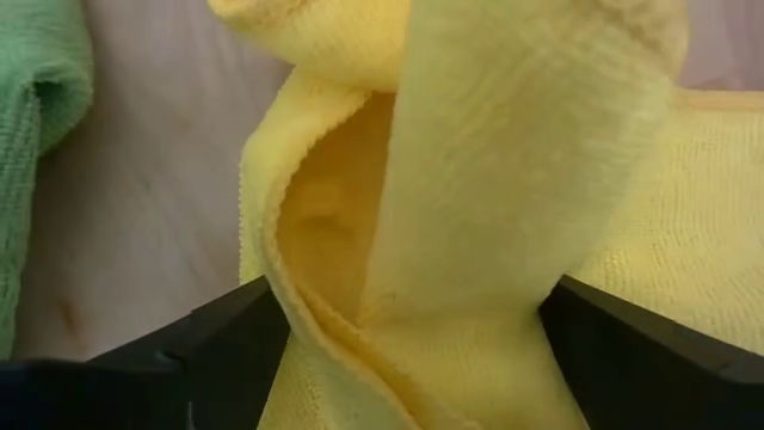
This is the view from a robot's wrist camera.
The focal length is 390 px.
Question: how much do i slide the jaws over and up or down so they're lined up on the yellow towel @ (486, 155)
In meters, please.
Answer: Go 0.008 m to the right and 0.042 m up.

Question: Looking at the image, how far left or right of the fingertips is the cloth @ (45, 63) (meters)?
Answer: Estimate: 0.085 m to the left.

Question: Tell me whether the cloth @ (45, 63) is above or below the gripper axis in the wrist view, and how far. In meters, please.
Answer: Just 0.058 m up.

